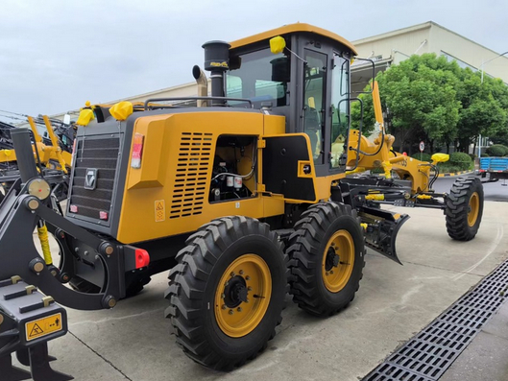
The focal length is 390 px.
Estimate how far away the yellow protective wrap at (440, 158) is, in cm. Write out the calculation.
Edges: (431, 160), (449, 155)
Real span: about 36.1 cm
Span in the image = sqrt((449 - 431)^2 + (160 - 155)^2) = 19 px
Distance = focal length * real span / span in the image = 390 * 36.1 / 19 = 741.0 cm
